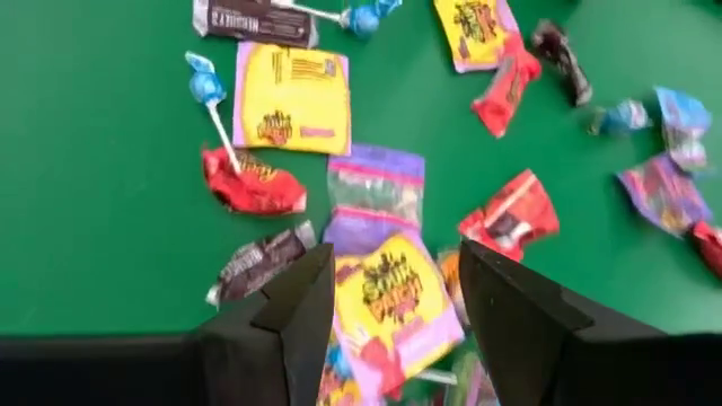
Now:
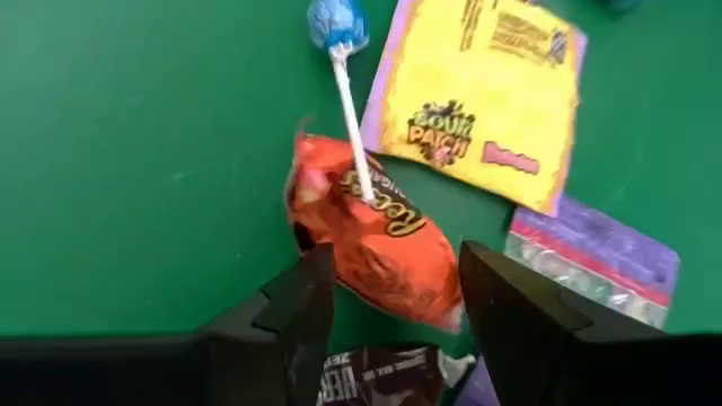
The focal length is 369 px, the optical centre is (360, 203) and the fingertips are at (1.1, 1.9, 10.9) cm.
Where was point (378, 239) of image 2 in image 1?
[256, 185]
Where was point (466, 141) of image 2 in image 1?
[290, 129]
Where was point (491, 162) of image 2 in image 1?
[306, 136]
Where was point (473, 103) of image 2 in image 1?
[288, 109]
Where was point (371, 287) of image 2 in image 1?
[256, 209]
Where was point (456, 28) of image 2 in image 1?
[271, 73]
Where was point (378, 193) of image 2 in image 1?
[248, 166]
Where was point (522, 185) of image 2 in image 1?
[328, 143]
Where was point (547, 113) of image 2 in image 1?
[331, 104]
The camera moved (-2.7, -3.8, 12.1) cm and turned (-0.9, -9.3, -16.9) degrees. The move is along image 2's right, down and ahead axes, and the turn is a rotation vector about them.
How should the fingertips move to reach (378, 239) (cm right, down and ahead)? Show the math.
In image 1: (256, 185)
Lens distortion: small
Corrected for the turn = (256, 185) rotated by (0.9, 9.3, 16.9) degrees = (328, 160)
Shift in y = 160 - 239 = -79 px
Pixels from centre = 160 - 203 = -43 px
Depth = (focal length · move down - pixels from centre · move ahead) / shift = (369 · (-3.8) - (-43) · 12.1) / (-79) = (-1402.2 - (-520.3)) / (-79) = -881.9 / (-79) = 11.2 cm
Right of the camera = (x - centre x) · depth / focal length = (378 - 360) · 11.2 / 369 = 0.5 cm
Down from the camera = (y - centre y) · depth / focal length = (239 - 203) · 11.2 / 369 = 1.1 cm
Offset = (right, down, depth) - fingertips = (0.5, 1.1, 11.2) - (1.1, 1.9, 10.9) = (-0.6, -0.8, 0.3) cm
Between the fingers? yes
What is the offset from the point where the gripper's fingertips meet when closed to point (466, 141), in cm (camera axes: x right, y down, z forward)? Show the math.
In image 1: (290, 129)
Lens distortion: small
Corrected for the turn = (290, 129) rotated by (0.9, 9.3, 16.9) degrees = (375, 116)
Shift in x = 375 - 466 = -91 px
Pixels from centre = 375 - 360 = 15 px
Depth = (focal length · move right - pixels from centre · move ahead) / shift = (369 · (-2.7) - 15 · 12.1) / (-91) = (-996.3 - 181.5) / (-91) = -1177.8 / (-91) = 12.9 cm
Right of the camera = (x - centre x) · depth / focal length = (466 - 360) · 12.9 / 369 = 3.7 cm
Down from the camera = (y - centre y) · depth / focal length = (141 - 203) · 12.9 / 369 = -2.2 cm
Offset = (right, down, depth) - fingertips = (3.7, -2.2, 12.9) - (1.1, 1.9, 10.9) = (2.6, -4.1, 2.0) cm
Between the fingers? no
